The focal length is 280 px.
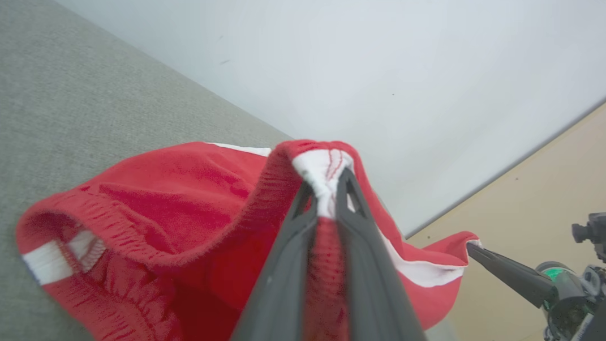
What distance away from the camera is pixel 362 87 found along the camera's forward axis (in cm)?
68.8

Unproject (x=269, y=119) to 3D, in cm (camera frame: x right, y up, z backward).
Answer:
(-7.9, 12.3, -67.0)

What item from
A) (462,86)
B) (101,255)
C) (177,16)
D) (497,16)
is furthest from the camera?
(462,86)

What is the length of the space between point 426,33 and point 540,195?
0.916 metres

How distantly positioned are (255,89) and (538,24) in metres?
0.798

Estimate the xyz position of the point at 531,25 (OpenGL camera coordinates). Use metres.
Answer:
(0.627, 0.402, -0.682)

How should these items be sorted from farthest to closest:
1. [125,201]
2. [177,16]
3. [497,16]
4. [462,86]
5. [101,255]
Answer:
[462,86]
[497,16]
[177,16]
[125,201]
[101,255]

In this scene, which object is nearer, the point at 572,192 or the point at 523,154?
the point at 572,192

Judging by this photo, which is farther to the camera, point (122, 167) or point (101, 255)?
point (122, 167)

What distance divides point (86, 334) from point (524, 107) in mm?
1267

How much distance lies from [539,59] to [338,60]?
0.688 meters

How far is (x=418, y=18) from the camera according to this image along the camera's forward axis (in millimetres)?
598

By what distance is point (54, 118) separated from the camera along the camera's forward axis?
19.8 centimetres

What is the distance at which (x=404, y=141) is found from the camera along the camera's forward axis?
0.879 m

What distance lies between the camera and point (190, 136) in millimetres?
302

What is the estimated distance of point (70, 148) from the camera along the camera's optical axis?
19.3cm

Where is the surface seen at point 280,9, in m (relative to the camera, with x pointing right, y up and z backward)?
(-0.040, 0.302, -0.513)

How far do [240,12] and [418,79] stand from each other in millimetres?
482

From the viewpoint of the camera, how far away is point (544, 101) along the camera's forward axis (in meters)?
0.941

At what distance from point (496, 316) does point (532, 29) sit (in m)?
1.066

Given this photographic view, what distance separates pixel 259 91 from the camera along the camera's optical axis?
2.013ft

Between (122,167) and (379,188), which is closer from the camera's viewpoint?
(122,167)

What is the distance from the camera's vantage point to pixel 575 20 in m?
0.702
